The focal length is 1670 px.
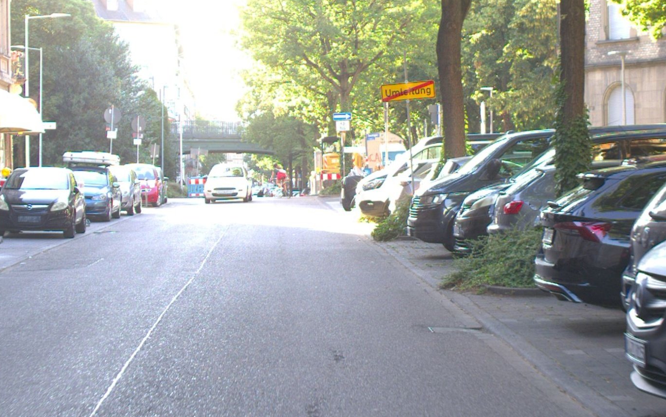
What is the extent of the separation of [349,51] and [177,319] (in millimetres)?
56342

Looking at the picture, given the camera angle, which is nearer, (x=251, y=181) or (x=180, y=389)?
(x=180, y=389)

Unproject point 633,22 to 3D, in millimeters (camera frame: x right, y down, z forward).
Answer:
(10140, -6221, 56377)

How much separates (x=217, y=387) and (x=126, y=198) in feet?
112

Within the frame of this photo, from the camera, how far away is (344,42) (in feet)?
239

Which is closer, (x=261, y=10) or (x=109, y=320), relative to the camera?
(x=109, y=320)

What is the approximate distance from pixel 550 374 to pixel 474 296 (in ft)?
20.7

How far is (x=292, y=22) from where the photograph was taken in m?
71.3

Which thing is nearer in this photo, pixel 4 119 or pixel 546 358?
pixel 546 358

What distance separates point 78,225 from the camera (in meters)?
34.5

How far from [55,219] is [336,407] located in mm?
24489

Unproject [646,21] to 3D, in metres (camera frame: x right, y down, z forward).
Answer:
(9.06, -5.37, 48.22)

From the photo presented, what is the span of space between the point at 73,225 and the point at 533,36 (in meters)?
45.1

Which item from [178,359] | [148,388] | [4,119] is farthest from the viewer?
[4,119]

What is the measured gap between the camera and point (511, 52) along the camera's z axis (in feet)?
262

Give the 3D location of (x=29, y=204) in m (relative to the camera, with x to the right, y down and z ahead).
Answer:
(-6.25, -0.09, 34.23)

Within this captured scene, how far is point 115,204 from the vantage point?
44.3 meters

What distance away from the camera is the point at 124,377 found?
11576mm

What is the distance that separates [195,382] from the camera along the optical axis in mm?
11381

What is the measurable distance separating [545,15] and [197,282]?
56341 millimetres

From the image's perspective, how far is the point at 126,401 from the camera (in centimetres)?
1043

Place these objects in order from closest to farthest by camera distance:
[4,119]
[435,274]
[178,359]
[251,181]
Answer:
1. [178,359]
2. [435,274]
3. [4,119]
4. [251,181]

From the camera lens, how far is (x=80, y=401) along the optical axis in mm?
10532
